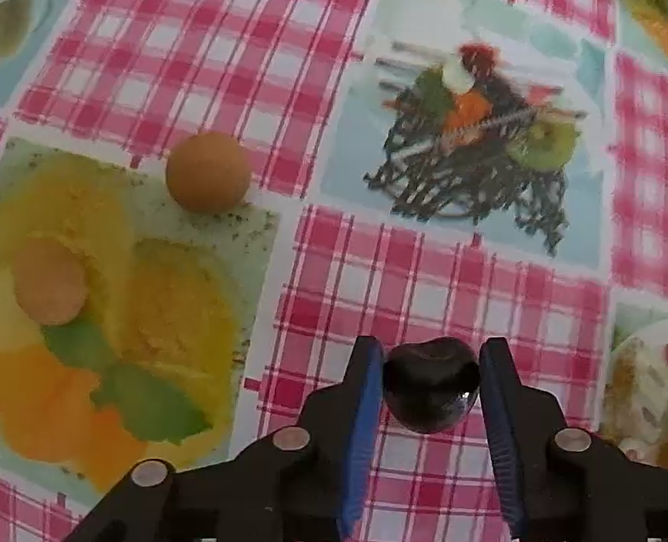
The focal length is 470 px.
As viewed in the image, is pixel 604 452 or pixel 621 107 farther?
pixel 621 107

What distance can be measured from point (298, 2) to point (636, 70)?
171mm

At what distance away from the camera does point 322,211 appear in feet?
0.519

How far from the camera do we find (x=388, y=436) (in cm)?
14.9

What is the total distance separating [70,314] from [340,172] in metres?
0.102

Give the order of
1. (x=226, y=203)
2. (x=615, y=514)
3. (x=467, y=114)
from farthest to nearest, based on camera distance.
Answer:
1. (x=467, y=114)
2. (x=226, y=203)
3. (x=615, y=514)

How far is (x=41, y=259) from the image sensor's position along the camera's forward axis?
12.4 centimetres

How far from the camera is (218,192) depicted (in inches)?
5.42

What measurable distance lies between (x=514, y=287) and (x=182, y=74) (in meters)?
0.146

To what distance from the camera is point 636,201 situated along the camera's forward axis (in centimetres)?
17.6

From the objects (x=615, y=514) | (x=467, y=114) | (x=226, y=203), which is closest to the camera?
(x=615, y=514)

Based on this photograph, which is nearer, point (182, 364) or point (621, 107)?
point (182, 364)

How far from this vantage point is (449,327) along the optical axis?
15.7 centimetres

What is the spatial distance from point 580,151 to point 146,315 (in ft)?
0.590

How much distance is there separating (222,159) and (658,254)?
18.2 cm

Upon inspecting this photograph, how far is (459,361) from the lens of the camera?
12.3 cm

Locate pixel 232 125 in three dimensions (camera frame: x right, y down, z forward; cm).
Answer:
(-3.7, -5.0, 15.9)

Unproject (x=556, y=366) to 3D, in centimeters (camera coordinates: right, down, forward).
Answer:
(8.1, 3.7, 15.9)

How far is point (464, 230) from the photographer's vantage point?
163mm

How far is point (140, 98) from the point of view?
15.6cm

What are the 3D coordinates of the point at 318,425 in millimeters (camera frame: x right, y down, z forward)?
(-4, 29, 86)

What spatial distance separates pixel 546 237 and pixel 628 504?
0.129 metres

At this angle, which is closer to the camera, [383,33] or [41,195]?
[41,195]
